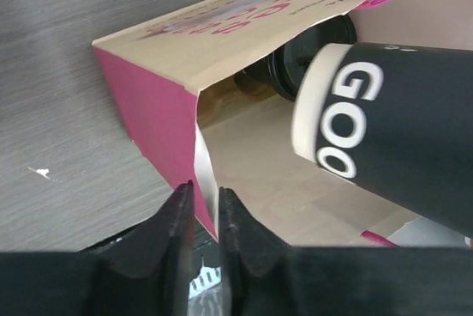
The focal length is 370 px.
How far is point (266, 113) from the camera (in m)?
0.359
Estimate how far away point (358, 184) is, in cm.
17.4
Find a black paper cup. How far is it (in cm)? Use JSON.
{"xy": [436, 124], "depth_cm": 13.4}
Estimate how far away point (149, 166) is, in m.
0.416
